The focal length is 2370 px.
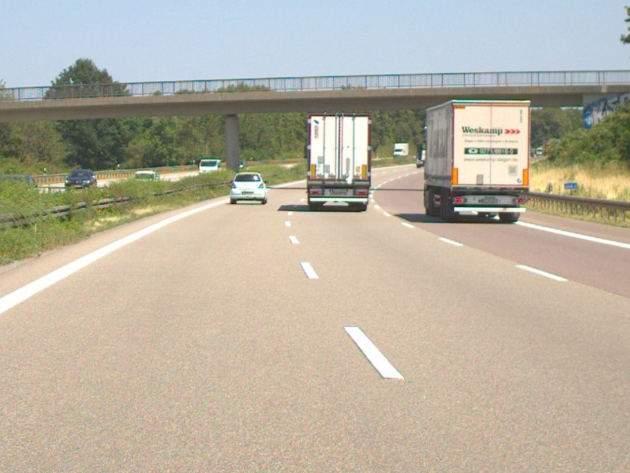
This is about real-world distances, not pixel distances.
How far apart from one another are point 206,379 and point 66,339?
437 cm

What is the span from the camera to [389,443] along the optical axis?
45.6 feet

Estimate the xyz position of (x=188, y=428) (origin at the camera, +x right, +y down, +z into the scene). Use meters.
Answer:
(-0.77, 1.17, 14.55)

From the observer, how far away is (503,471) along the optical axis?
12557mm

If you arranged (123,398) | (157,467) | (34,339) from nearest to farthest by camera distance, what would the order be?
(157,467) → (123,398) → (34,339)

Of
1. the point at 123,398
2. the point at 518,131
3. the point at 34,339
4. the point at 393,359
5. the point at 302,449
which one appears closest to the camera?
the point at 302,449

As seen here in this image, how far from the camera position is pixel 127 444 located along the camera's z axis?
13689 millimetres

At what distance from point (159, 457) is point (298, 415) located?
2473 mm

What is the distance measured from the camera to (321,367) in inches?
757

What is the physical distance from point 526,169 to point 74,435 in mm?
63328

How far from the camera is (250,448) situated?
13622 millimetres

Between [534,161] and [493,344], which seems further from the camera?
[534,161]

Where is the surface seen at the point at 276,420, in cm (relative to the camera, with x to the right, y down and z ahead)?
(-24, 116, 1512)

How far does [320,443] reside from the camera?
45.3 ft

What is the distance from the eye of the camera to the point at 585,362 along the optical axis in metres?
20.2

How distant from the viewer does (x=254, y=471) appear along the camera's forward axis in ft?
40.6

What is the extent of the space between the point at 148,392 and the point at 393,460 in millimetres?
4262

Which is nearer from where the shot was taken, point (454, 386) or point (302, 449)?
point (302, 449)

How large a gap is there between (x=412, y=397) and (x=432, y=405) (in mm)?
627

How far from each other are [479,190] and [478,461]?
63.9 m

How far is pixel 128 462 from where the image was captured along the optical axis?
12.7m

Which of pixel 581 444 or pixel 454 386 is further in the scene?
pixel 454 386

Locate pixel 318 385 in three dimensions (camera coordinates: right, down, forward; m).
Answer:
(0.03, 1.10, 17.61)
